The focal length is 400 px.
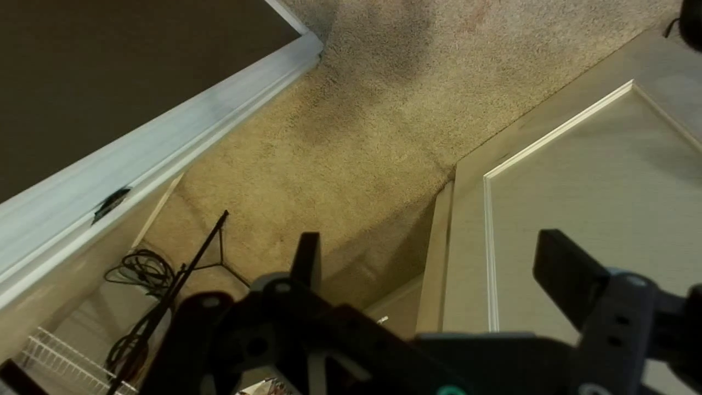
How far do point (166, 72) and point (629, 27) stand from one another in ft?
3.72

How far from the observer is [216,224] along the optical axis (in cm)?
179.8

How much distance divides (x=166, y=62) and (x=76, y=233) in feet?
1.27

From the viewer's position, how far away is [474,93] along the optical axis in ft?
4.11

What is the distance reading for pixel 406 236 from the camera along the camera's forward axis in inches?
64.13

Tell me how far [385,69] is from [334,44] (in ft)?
0.59

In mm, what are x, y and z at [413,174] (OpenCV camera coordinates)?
(216, -92, 1462)

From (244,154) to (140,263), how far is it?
3.224 feet

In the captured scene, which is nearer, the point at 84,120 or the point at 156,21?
the point at 84,120

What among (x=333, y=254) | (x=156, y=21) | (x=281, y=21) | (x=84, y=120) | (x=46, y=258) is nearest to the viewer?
(x=46, y=258)

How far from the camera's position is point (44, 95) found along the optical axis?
1.767 ft

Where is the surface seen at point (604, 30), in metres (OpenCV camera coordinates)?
(0.668, -0.453, 1.076)

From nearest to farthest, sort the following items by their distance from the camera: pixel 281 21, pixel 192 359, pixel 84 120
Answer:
pixel 192 359, pixel 84 120, pixel 281 21

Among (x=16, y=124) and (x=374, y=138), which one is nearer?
(x=16, y=124)

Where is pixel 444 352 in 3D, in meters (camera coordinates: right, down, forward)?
(0.021, 0.035, 0.091)

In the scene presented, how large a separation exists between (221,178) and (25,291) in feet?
4.19

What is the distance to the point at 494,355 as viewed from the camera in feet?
0.30

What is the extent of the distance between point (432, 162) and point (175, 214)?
1.24m

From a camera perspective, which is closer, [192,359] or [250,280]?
[192,359]

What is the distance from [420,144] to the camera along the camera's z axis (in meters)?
1.39

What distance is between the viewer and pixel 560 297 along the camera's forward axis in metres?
0.14

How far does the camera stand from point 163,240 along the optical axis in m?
2.03

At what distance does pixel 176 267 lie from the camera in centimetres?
212.6
